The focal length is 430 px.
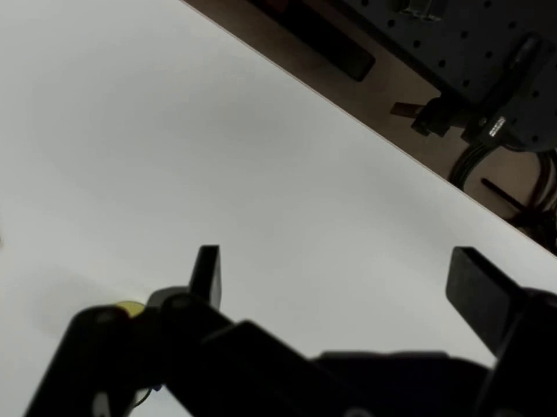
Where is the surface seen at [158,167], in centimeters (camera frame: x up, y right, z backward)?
(4.6, -13.4, -46.8)

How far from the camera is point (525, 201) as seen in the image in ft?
4.63

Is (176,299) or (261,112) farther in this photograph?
(261,112)

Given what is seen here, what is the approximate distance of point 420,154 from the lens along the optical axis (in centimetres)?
134.0

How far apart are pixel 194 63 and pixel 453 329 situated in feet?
1.47

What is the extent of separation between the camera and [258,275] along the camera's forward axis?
0.51 metres

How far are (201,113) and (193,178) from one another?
0.07 metres

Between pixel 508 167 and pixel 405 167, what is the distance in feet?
3.51

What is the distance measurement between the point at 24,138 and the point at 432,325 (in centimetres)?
53.0

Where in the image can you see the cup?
[132,307]

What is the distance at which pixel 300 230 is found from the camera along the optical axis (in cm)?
50.0

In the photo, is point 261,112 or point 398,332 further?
point 398,332

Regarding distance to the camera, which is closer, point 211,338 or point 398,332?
point 211,338

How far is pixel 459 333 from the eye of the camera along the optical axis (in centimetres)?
55.3

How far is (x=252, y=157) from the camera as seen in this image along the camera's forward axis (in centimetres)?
47.0

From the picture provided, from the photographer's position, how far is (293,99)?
1.490 ft

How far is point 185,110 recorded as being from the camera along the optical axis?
45.1 cm

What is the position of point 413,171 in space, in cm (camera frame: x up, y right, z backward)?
(4.2, 15.1, -48.6)
